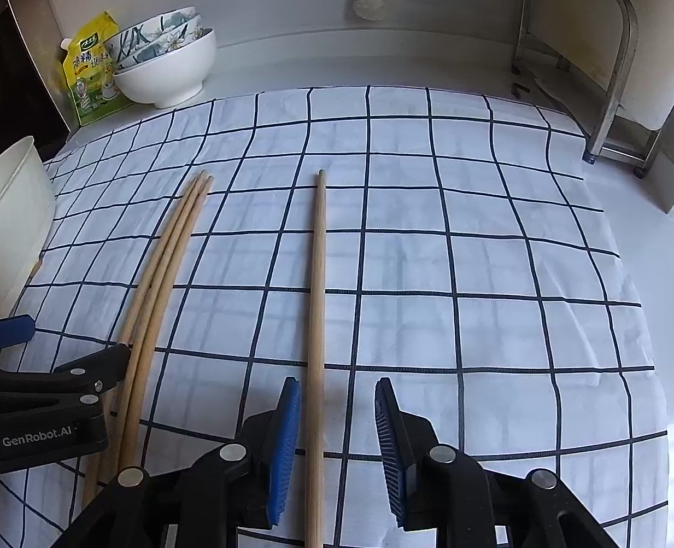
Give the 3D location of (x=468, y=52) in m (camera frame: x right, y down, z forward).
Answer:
(0.168, -0.297, 0.347)

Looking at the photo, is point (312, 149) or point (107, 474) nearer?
point (107, 474)

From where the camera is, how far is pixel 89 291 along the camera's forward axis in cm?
18.2

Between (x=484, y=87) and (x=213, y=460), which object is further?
(x=484, y=87)

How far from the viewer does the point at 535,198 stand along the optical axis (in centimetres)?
19.4

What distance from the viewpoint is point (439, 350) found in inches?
5.60

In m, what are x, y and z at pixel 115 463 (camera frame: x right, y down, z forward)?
(-0.108, 0.087, 0.116)

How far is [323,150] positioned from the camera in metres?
0.237

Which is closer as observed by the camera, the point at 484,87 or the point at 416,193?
the point at 416,193

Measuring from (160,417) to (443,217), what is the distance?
0.604 ft

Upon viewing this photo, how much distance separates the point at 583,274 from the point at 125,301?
271 millimetres

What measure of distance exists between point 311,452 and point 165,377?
82 millimetres

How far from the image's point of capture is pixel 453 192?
7.89 inches

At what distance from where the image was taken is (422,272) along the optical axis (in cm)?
16.7

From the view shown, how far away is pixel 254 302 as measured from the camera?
0.166 meters

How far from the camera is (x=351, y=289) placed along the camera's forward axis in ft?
0.543

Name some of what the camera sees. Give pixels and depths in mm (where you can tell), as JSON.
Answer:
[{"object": "single chopstick", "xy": [318, 323], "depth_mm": 155}, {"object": "metal rack", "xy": [602, 77]}]

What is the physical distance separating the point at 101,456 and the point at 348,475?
4.87 inches
